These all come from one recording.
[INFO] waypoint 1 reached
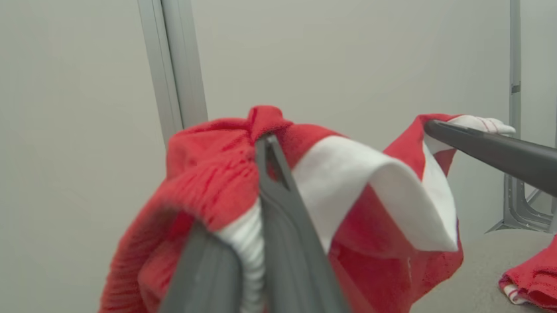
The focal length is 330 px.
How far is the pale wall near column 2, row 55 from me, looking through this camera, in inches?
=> 12.2
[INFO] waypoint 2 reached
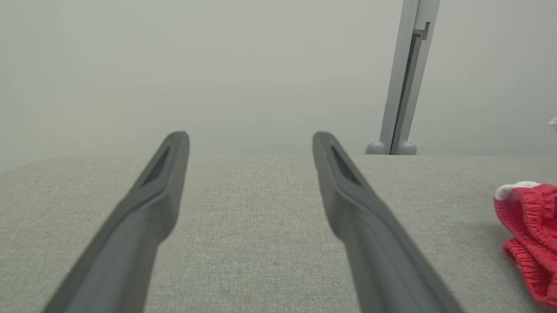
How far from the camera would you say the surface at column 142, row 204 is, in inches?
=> 2.9
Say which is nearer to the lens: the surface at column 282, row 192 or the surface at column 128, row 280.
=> surface at column 128, row 280
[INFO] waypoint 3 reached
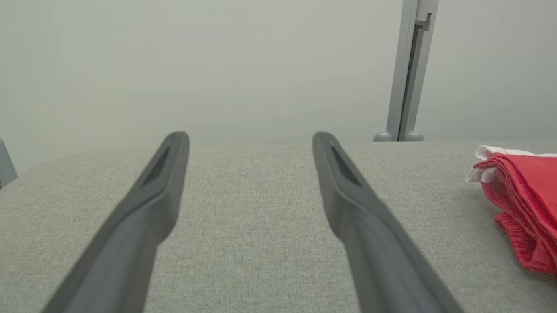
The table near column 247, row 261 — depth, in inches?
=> 11.0
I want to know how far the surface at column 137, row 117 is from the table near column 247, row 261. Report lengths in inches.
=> 24.2
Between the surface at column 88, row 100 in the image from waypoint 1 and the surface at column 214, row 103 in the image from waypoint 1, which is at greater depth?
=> surface at column 214, row 103 in the image from waypoint 1
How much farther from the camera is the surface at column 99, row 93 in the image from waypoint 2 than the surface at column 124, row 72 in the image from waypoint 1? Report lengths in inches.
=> 12.6
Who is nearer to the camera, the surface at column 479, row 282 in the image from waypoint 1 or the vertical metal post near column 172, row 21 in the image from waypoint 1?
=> vertical metal post near column 172, row 21 in the image from waypoint 1
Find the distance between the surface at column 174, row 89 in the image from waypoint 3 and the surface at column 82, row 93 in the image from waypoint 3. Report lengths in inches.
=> 8.9
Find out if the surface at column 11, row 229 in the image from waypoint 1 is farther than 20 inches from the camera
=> No.
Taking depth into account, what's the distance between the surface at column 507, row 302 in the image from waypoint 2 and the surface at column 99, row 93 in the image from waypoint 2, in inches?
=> 30.2
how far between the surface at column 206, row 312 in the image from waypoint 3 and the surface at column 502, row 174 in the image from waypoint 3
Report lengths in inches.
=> 10.4
